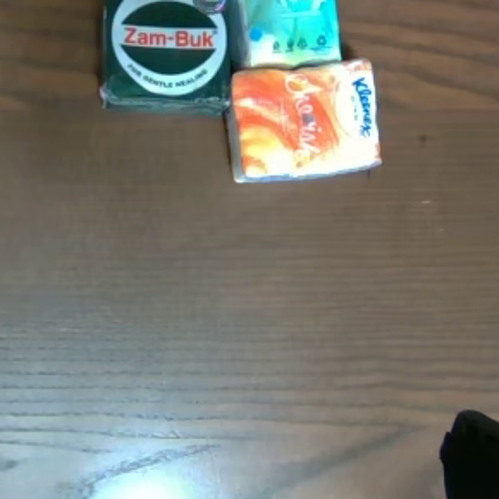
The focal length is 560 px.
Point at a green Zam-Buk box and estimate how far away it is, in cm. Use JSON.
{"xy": [167, 62], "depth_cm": 27.0}
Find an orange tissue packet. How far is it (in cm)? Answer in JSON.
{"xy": [300, 119], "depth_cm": 27.3}
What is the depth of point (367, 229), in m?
0.310
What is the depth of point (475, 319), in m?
0.320
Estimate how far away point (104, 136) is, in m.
0.291
